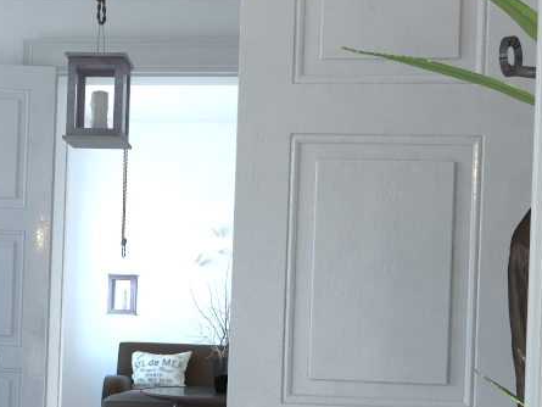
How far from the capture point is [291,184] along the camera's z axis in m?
2.46

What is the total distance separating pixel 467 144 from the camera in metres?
2.45

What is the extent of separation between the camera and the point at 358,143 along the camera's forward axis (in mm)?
2464

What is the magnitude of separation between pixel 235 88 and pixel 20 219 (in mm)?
3103

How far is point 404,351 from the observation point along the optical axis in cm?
240

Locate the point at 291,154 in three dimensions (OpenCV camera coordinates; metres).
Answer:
(0.05, -0.11, 2.47)

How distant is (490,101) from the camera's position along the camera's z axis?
2449 mm

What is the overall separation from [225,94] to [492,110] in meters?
6.20

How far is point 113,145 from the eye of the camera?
410 centimetres

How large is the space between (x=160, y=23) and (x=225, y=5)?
35 centimetres

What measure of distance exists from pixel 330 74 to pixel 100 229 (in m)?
7.41

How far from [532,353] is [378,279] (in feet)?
5.14

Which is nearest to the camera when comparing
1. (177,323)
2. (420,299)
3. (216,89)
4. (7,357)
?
(420,299)

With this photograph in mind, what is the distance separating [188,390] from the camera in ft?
27.1

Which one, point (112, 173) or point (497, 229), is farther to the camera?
point (112, 173)

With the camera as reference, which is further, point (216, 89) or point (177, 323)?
point (177, 323)

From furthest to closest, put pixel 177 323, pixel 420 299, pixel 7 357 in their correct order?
pixel 177 323 → pixel 7 357 → pixel 420 299

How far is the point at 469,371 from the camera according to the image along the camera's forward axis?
2388 millimetres

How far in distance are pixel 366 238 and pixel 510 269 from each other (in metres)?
0.41

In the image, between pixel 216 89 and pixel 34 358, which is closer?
pixel 34 358

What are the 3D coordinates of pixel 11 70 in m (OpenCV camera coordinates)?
(-1.35, -0.69, 5.63)

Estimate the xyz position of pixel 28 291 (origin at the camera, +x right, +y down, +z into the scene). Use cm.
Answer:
(-126, 45, 552)

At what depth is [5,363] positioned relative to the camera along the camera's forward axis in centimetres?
547
